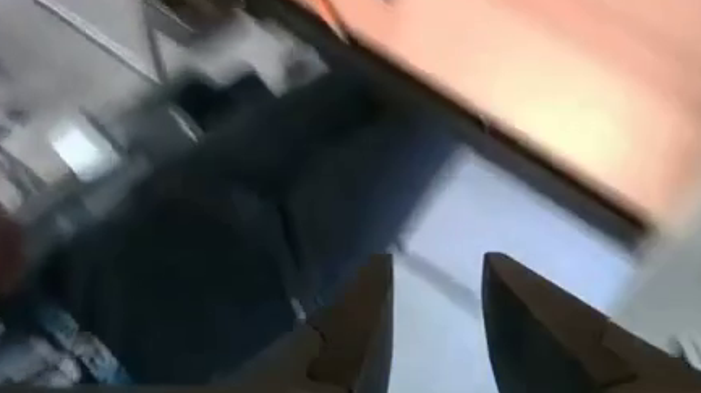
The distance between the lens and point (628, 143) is 25 cm.
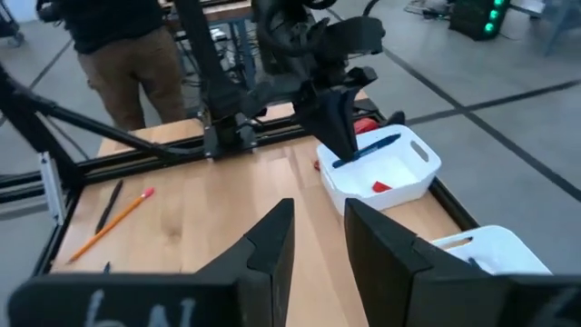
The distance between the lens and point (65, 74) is 329 cm.
